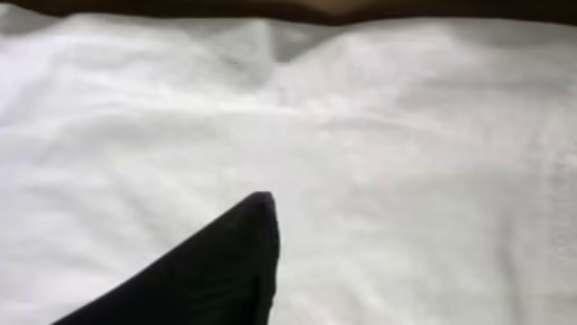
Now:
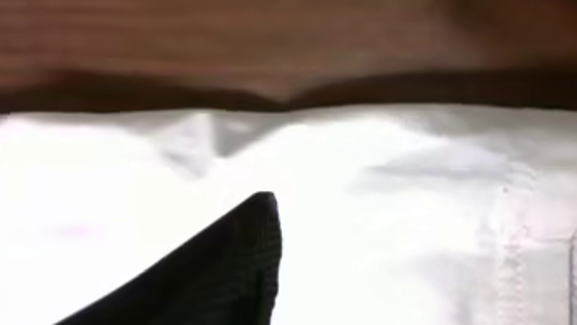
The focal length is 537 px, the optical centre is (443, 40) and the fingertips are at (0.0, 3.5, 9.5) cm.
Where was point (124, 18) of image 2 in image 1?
out of view
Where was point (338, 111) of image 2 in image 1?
[397, 23]
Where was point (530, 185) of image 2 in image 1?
out of view
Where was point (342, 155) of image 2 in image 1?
[398, 67]
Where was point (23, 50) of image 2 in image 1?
out of view
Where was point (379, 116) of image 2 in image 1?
[438, 30]
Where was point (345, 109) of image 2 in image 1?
[403, 21]
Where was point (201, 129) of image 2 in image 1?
[260, 37]
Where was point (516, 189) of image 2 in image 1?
[573, 104]
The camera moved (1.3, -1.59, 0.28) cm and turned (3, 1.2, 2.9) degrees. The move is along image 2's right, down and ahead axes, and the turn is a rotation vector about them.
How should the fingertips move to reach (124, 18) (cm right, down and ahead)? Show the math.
Match in image 1: out of view, so can't triangulate
Depth ≈ 16.6 cm
Right of the camera = (x - centre x) * depth / focal length = (124 - 443) * 16.6 / 537 = -9.9 cm
Down from the camera = (y - centre y) * depth / focal length = (18 - 40) * 16.6 / 537 = -0.7 cm
Offset = (right, down, depth) - fingertips = (-9.9, -0.7, 16.6) - (0.0, 3.5, 9.5) = (-9.9, -4.2, 7.1) cm
Would closing now pinch that exact spot? no
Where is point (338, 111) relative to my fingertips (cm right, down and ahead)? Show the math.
Match in image 1: (397, 23)
Lens distortion: small
Corrected for the turn = (397, 23) rotated by (-3, -1.2, -2.9) degrees = (386, 54)
Parallax in y = 54 - 111 = -57 px
Pixels from centre = 54 - 40 = 14 px
Depth = (focal length * move down - pixels from centre * move ahead) / parallax = (537 * (-1.59) - 14 * 0.28) / (-57) = (-853.83 - 3.92) / (-57) = -857.75 / (-57) = 15.0 cm
Right of the camera = (x - centre x) * depth / focal length = (338 - 443) * 15.0 / 537 = -2.9 cm
Down from the camera = (y - centre y) * depth / focal length = (111 - 40) * 15.0 / 537 = 2.0 cm
Offset = (right, down, depth) - fingertips = (-2.9, 2.0, 15.0) - (0.0, 3.5, 9.5) = (-2.9, -1.5, 5.5) cm
Would closing now pinch that exact spot? no
